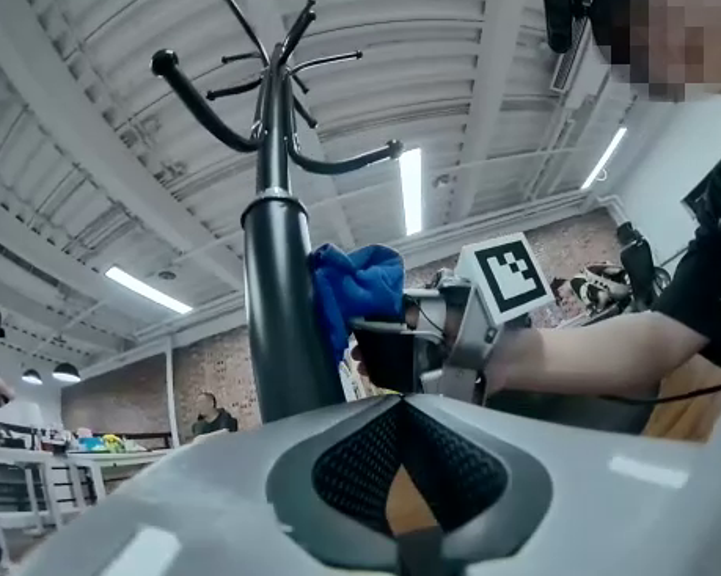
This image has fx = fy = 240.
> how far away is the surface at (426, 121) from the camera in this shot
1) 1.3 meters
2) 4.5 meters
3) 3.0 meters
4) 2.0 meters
4)
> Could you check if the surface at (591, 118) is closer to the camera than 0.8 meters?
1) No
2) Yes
1)
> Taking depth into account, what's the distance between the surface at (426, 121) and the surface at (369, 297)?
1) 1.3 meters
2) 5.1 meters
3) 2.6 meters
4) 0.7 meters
3)
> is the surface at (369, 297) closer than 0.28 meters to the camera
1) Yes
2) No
1)
